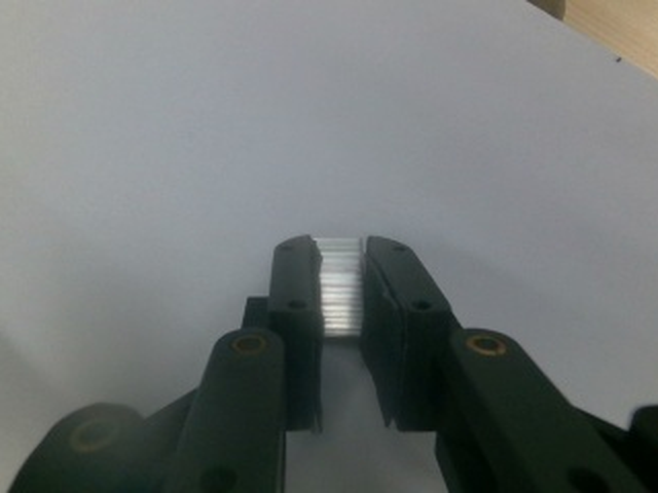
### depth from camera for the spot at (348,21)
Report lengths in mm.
approx. 138 millimeters

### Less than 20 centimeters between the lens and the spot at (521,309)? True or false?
true

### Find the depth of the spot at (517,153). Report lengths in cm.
approx. 13 centimeters

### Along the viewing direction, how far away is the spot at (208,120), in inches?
approx. 5 inches

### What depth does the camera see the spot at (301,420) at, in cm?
approx. 8 centimeters

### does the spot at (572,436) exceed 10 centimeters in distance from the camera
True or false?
false

